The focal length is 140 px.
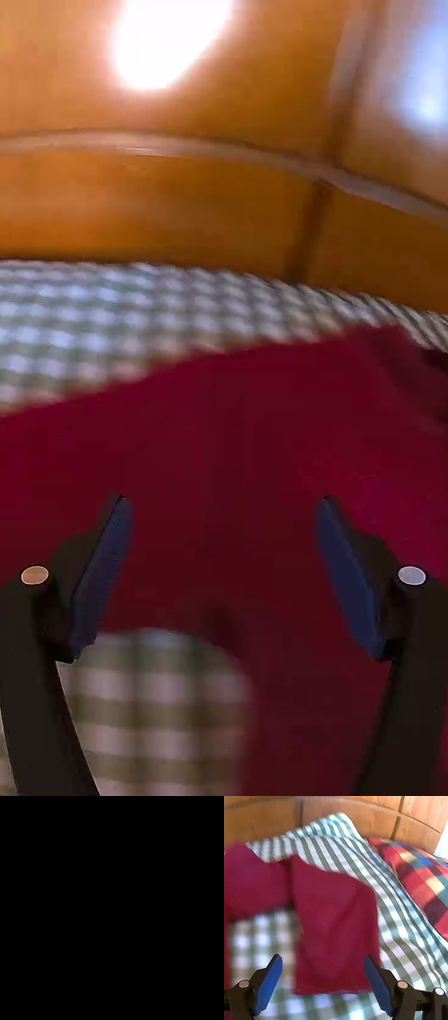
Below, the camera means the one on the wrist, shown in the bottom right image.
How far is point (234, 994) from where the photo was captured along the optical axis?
0.05m

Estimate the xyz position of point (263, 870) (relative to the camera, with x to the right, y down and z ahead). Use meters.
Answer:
(-0.111, -0.061, 0.191)

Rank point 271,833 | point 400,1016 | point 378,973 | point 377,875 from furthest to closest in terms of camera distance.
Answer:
point 271,833
point 377,875
point 378,973
point 400,1016

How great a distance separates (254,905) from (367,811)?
423mm

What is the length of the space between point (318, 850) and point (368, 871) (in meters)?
0.12

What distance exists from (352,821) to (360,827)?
40mm

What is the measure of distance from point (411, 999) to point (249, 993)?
89 mm

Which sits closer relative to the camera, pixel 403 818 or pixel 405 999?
pixel 405 999

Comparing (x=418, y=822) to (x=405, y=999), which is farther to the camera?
(x=418, y=822)

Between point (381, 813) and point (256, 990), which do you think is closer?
point (256, 990)

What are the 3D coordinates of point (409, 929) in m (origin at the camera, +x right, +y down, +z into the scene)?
(0.109, 0.029, 0.183)

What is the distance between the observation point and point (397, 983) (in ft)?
0.21

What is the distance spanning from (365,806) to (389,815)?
97 mm

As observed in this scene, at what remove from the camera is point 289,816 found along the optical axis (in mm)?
319

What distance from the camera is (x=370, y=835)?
1.443 feet

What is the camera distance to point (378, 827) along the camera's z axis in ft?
1.36

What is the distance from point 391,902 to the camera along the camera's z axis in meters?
0.21

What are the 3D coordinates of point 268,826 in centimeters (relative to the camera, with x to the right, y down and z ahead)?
(-18.2, -24.1, 31.7)

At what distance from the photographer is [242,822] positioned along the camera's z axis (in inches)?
10.64

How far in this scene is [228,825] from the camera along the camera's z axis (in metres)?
0.26

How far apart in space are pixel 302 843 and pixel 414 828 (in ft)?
1.48

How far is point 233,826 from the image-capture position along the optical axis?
0.871ft

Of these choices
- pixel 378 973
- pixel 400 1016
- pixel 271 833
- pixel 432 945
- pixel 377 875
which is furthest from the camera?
pixel 271 833
